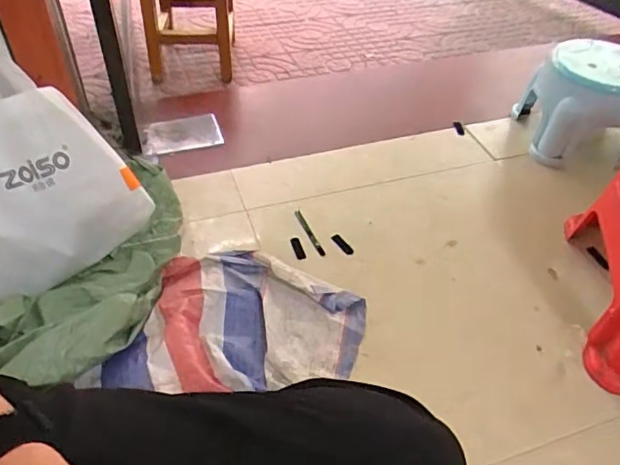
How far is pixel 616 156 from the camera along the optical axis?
3.938ft

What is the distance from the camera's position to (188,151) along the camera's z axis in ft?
3.87

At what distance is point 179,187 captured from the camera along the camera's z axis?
1.07 m

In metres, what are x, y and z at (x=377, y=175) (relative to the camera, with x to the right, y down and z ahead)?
(0.147, -0.123, 1.144)

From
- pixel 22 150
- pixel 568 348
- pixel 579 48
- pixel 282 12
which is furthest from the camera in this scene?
pixel 282 12

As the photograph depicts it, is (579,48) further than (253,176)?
Yes

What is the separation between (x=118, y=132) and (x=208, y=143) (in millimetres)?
192

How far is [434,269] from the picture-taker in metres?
0.96

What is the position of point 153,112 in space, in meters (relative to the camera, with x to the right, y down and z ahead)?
(-0.383, -0.292, 1.278)

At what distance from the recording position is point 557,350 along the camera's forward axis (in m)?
0.86

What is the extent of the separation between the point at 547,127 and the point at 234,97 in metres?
0.76

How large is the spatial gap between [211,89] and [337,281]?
0.66 meters

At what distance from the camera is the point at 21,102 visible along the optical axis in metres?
0.76

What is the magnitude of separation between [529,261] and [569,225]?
14.1cm

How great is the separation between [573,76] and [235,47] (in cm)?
88.4

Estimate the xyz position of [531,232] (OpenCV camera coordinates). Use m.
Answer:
(0.447, -0.001, 1.061)

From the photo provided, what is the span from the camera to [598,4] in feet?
6.56

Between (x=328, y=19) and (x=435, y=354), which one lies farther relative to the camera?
(x=328, y=19)

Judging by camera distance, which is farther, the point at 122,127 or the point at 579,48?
the point at 579,48

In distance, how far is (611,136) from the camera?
47.17 inches

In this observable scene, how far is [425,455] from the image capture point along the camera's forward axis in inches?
12.50

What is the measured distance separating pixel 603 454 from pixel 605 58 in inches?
34.98

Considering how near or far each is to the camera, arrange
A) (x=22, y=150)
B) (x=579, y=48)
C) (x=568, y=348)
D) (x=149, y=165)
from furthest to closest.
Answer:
1. (x=579, y=48)
2. (x=149, y=165)
3. (x=568, y=348)
4. (x=22, y=150)
